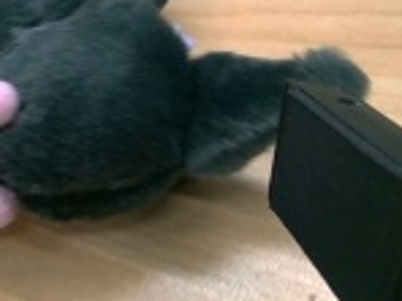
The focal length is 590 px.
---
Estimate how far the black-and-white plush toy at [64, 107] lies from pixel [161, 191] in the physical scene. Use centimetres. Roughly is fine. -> Approximately 4 cm.
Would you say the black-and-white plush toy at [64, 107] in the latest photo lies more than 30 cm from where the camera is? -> no
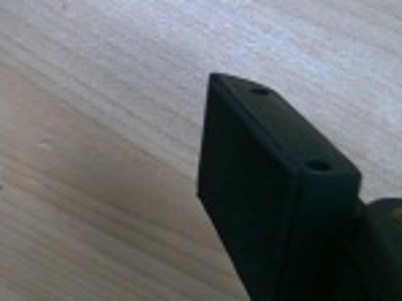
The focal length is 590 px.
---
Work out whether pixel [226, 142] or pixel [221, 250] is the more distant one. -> That's pixel [221, 250].
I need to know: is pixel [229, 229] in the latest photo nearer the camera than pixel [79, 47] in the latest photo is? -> yes
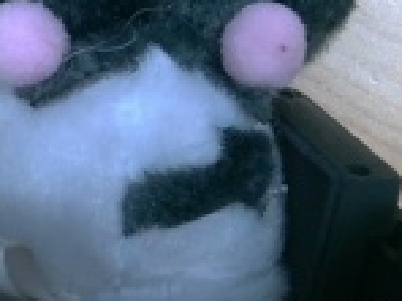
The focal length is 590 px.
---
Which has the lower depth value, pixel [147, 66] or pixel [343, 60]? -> Pixel [147, 66].
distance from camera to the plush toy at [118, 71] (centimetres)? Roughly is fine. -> 7 cm, roughly.
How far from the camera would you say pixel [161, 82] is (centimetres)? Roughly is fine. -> It's roughly 7 cm from the lens.
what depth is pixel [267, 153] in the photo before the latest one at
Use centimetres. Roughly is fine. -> Close to 8 cm.
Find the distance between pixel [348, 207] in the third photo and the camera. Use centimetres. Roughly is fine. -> About 8 cm from the camera.
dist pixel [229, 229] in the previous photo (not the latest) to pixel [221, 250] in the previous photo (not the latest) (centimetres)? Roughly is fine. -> Somewhere around 4 cm.
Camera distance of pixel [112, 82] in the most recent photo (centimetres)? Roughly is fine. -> Depth: 7 cm.
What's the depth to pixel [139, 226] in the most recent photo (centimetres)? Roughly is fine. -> It's about 7 cm away.
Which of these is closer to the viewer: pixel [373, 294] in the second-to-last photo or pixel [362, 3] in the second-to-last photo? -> Pixel [373, 294] in the second-to-last photo.
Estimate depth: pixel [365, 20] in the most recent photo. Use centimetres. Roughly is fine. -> Close to 17 cm.
